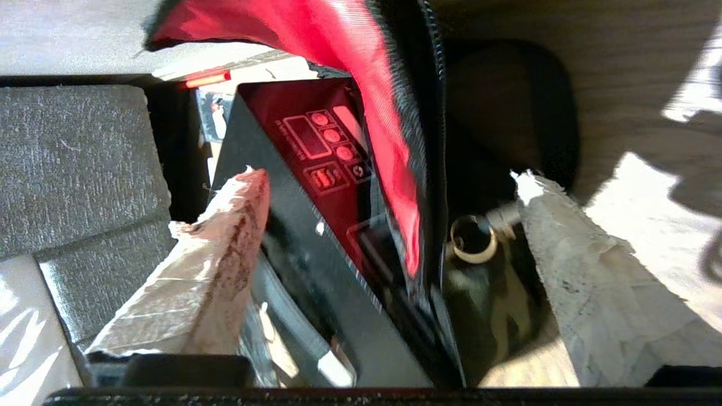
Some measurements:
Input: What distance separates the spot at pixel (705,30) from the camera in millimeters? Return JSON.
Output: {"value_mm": 187}
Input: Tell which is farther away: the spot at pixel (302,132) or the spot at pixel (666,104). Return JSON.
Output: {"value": "spot at pixel (302,132)"}
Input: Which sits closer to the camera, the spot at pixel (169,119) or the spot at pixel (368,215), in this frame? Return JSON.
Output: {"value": "spot at pixel (368,215)"}
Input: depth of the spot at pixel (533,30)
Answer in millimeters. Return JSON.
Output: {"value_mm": 239}
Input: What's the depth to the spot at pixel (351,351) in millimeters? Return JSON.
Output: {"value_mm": 258}
